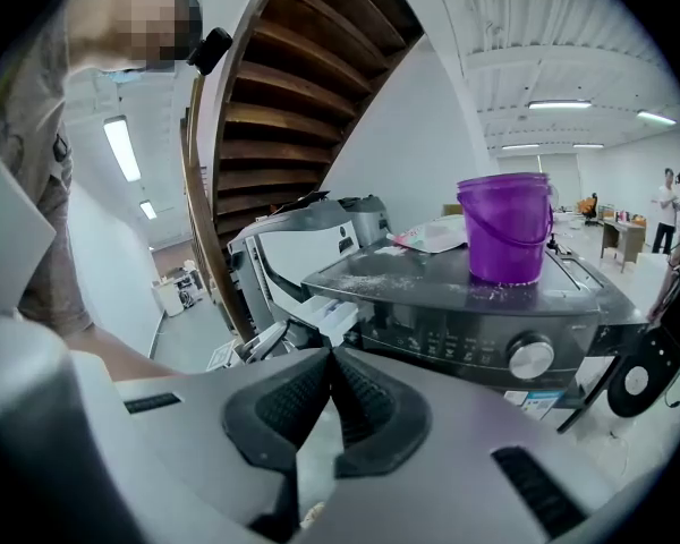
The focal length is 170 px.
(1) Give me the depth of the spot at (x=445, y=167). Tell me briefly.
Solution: In camera coordinates, the spot at (x=445, y=167) has a depth of 109.2 centimetres.
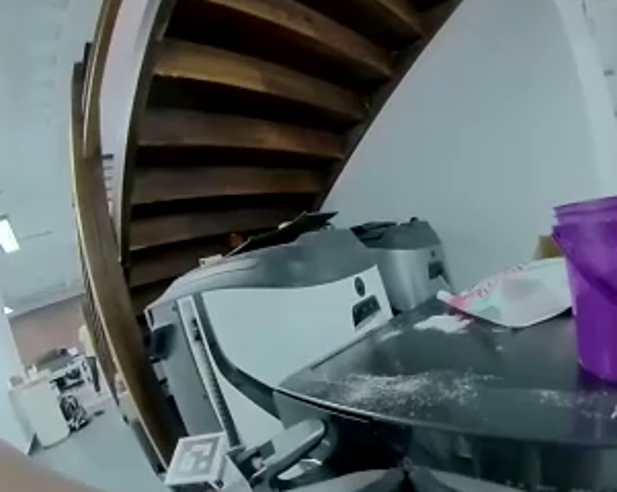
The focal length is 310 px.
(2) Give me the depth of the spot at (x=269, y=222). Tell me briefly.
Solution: In camera coordinates, the spot at (x=269, y=222) has a depth of 205.2 centimetres.
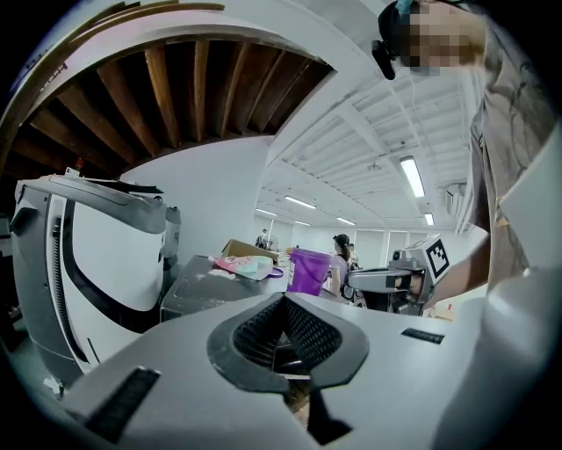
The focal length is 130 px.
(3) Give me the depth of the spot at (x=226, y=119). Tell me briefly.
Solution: In camera coordinates, the spot at (x=226, y=119) has a depth of 114.3 centimetres.
